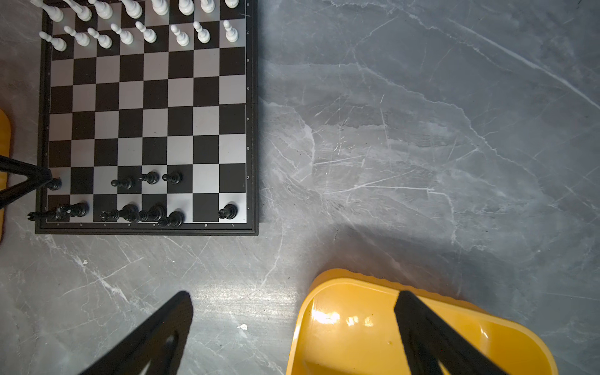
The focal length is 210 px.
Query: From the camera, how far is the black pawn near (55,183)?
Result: 29.0 centimeters
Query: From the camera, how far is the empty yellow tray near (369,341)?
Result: 26.5 centimeters
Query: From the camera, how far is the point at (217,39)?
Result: 28.0 centimeters
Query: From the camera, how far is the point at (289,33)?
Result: 29.3 centimeters
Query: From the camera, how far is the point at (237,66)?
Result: 27.6 centimeters
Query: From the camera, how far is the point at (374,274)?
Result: 27.1 centimeters
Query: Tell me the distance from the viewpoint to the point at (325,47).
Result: 28.8 centimeters
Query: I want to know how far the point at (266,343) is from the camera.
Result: 28.0 centimeters
